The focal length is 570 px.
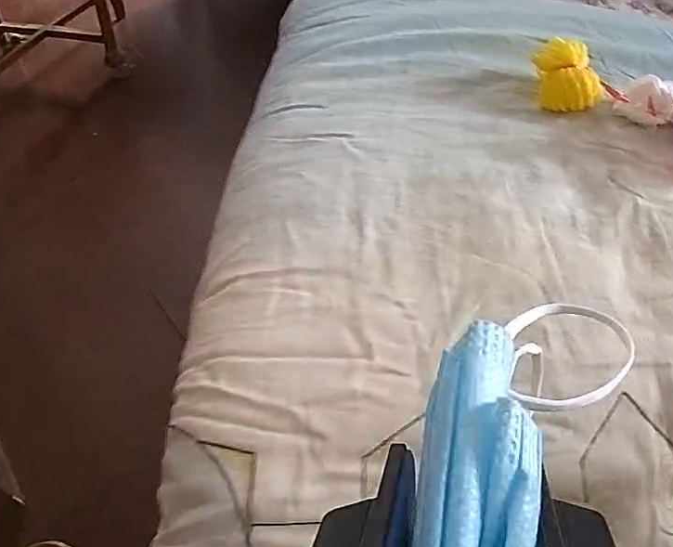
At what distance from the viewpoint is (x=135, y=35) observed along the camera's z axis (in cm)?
146.8

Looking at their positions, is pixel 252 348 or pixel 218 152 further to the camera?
pixel 218 152

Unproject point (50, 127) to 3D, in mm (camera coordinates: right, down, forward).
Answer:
(-703, -350, 1226)

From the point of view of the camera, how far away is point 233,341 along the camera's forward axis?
0.242m

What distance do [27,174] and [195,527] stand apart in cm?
118.2

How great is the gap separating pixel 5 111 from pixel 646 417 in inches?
62.21

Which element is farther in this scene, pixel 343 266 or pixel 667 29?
pixel 667 29

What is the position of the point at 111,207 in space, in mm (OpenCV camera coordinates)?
(-440, -130, 1046)

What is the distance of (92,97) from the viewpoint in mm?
1288

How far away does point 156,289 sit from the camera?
918mm

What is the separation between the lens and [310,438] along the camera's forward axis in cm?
21.1

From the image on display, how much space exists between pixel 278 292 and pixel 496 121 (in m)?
0.172

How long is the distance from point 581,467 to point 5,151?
139.6 centimetres

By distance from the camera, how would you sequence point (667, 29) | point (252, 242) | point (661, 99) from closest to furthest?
point (252, 242) < point (661, 99) < point (667, 29)

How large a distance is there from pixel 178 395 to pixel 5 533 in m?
0.684

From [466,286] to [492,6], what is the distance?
0.950 ft

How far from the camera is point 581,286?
24.8 centimetres

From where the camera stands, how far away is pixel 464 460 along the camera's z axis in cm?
8.7

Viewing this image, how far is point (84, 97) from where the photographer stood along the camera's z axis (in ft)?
4.236

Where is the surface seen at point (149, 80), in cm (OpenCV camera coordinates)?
(-47.8, -47.2, 131.0)

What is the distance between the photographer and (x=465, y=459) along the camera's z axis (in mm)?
87

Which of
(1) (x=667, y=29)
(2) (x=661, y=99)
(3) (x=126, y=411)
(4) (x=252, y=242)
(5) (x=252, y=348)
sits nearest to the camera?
(5) (x=252, y=348)

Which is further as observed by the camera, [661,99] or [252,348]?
[661,99]
